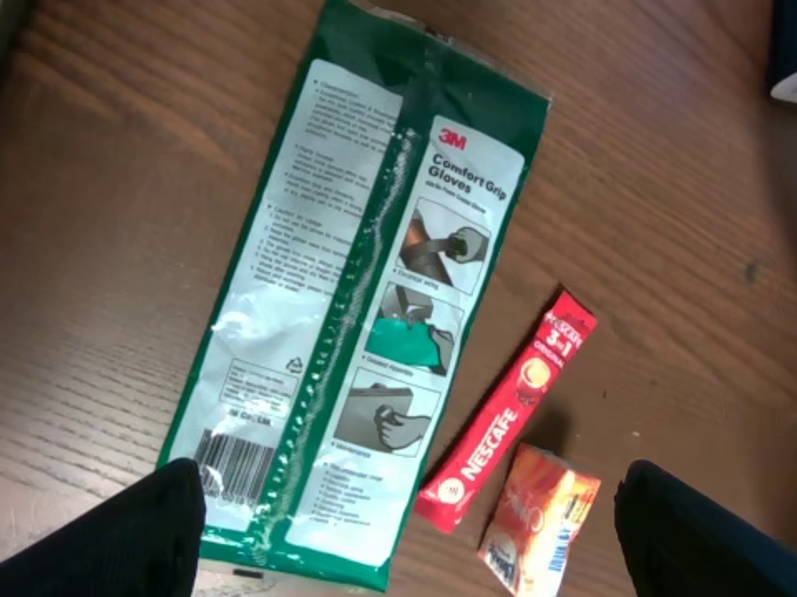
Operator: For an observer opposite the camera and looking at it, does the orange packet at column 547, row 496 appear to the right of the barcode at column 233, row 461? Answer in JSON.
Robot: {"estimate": "no"}
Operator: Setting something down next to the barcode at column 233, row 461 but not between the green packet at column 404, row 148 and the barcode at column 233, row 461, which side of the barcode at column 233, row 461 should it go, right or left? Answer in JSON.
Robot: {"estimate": "left"}
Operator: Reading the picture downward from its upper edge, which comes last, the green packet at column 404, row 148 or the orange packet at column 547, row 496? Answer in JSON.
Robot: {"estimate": "the orange packet"}
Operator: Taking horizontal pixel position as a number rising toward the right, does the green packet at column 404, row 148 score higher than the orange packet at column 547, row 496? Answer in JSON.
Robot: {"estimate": "no"}
